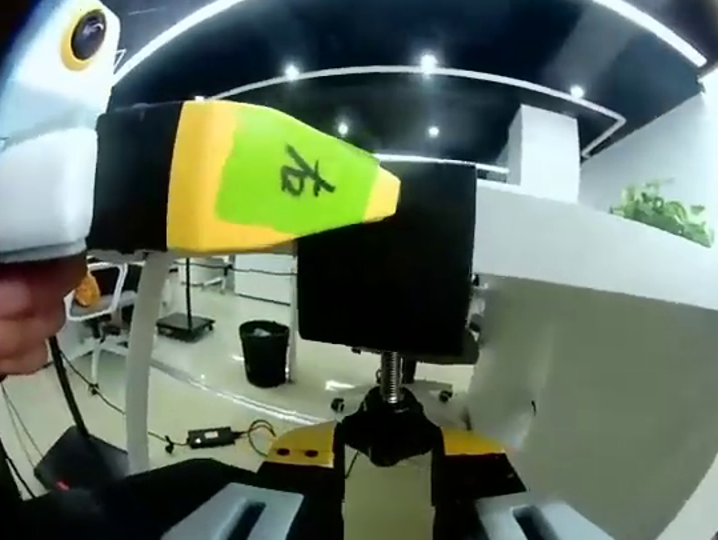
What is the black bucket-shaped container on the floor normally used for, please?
Holding rubbish
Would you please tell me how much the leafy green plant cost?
I'm sorry, but the photo can't show what the plant cost.
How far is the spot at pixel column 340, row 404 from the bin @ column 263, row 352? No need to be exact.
I'd say 0.5 meters.
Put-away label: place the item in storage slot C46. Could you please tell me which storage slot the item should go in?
Slot C46
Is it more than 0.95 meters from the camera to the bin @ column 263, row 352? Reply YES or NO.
YES
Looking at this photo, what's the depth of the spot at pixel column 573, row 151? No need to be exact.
The depth is 2.4 meters.
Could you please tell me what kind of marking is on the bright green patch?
It has a dark handwritten character on it.
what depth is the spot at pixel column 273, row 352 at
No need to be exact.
Depth: 1.3 meters.
